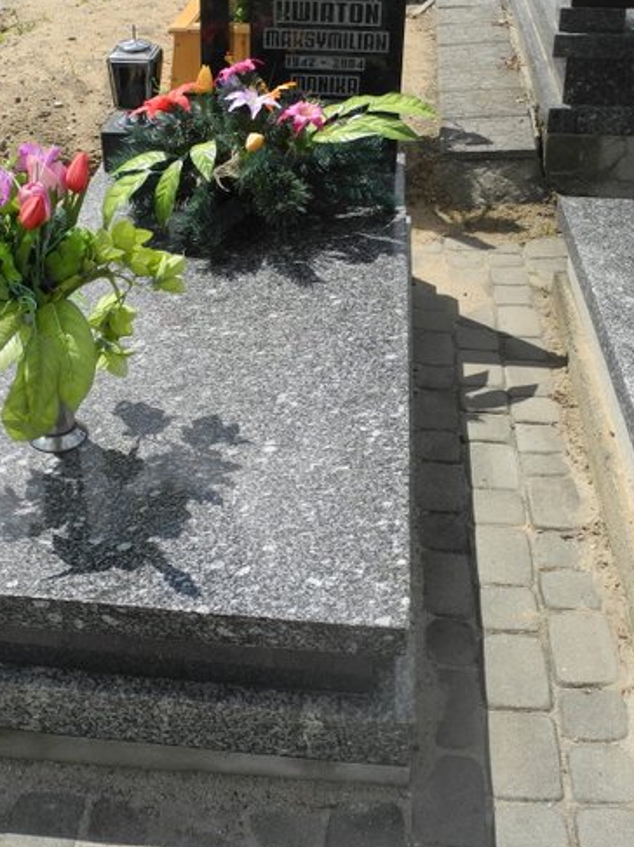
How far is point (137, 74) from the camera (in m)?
3.148
